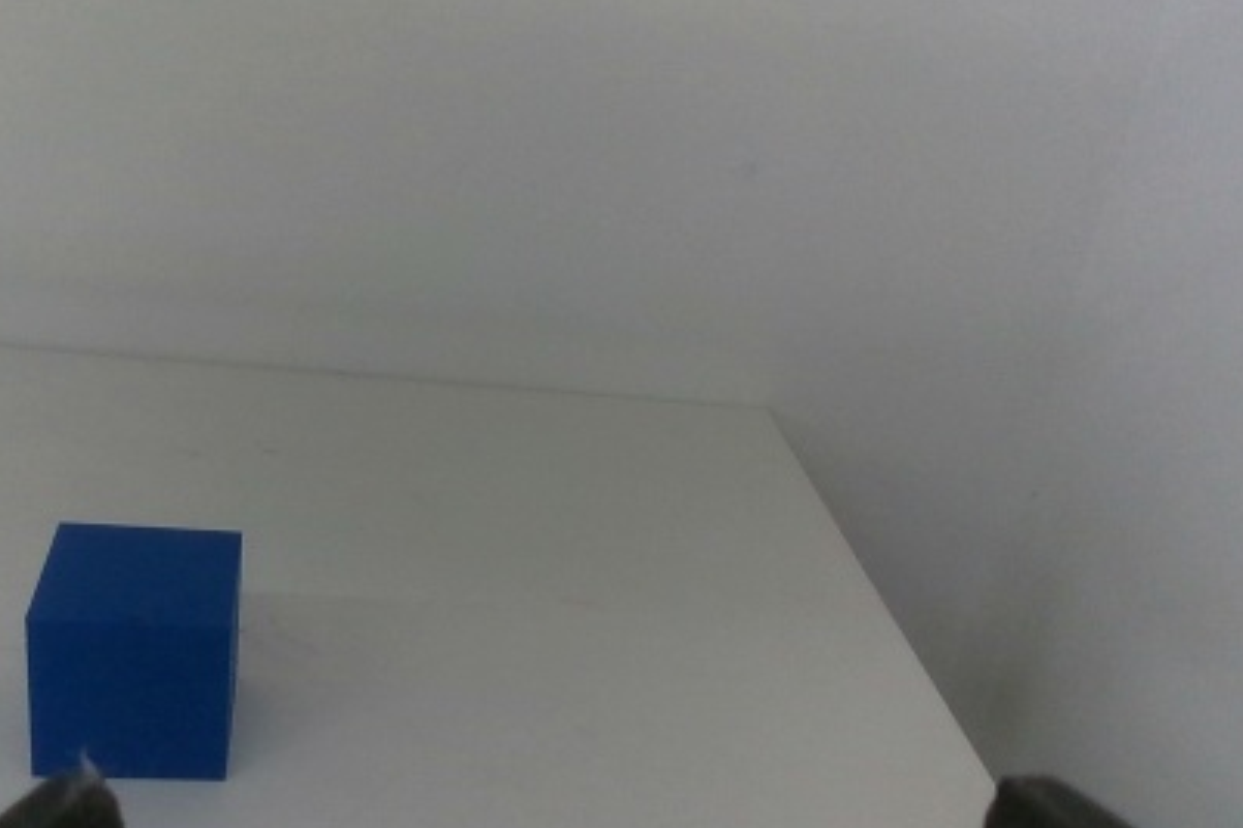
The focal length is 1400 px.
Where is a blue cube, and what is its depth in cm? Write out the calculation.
Pixel: (131, 618)
Opposite edges: (126, 777), (135, 529)
Apparent size = √((135 − 126)² + (777 − 529)²) = 248 px
Real size ≈ 7.0 cm
Distance = focal length × real size / apparent size = 1400 × 7.0 / 248 = 39.5 cm
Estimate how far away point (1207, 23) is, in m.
0.566
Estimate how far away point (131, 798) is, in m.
0.374
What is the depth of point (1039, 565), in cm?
66.7
